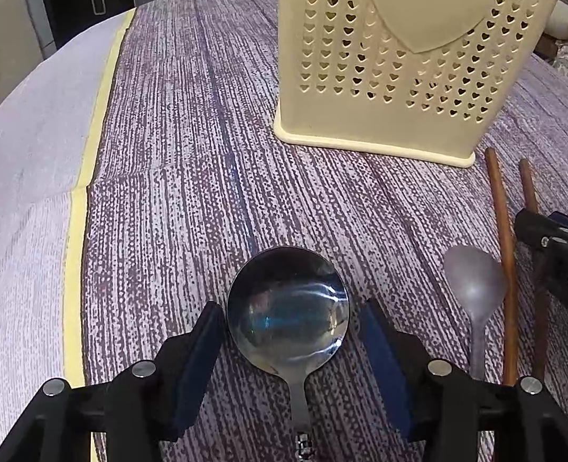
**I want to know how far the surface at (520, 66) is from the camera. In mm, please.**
117 mm

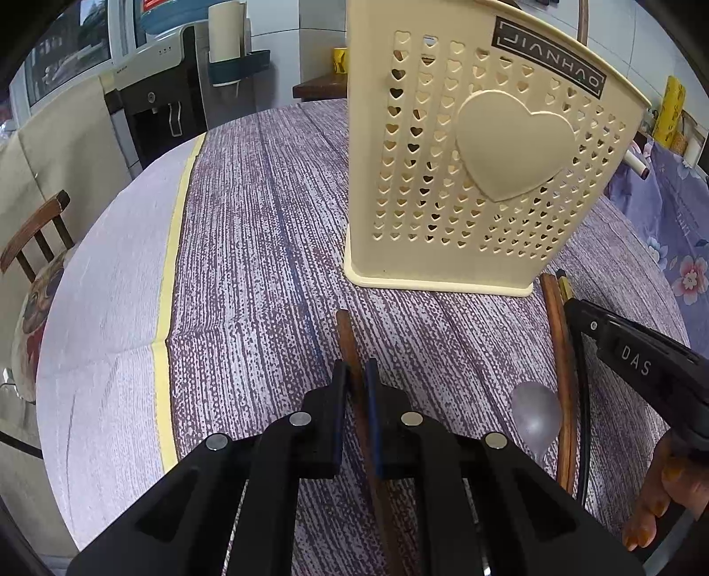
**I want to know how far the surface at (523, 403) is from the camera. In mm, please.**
118 mm

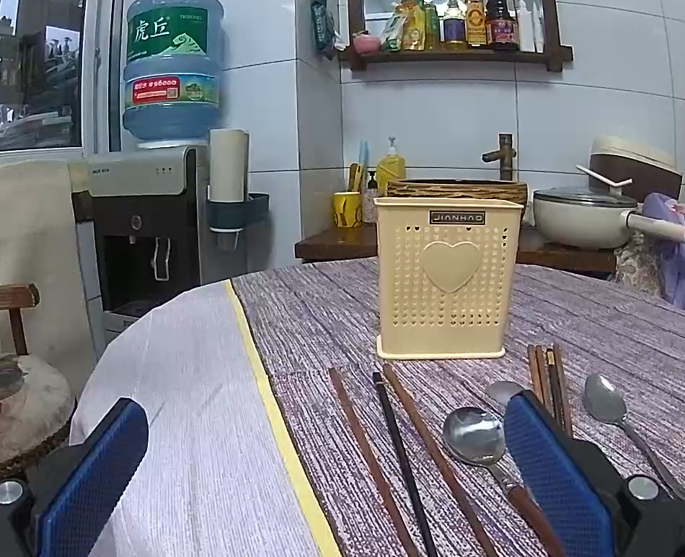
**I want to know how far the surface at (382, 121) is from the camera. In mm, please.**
1406 mm

